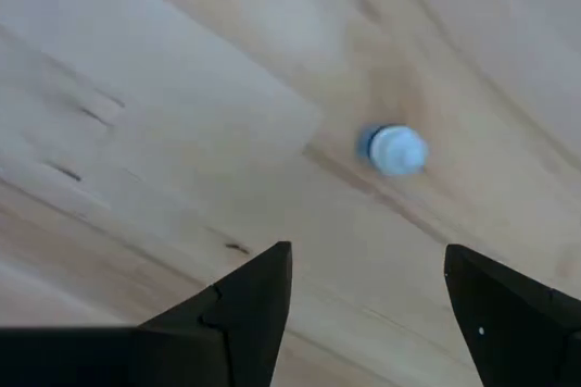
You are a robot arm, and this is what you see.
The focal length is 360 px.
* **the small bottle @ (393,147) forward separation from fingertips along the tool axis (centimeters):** 4.7
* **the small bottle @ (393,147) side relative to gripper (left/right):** right
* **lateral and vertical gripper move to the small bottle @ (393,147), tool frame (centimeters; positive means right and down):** [1.2, -2.4]
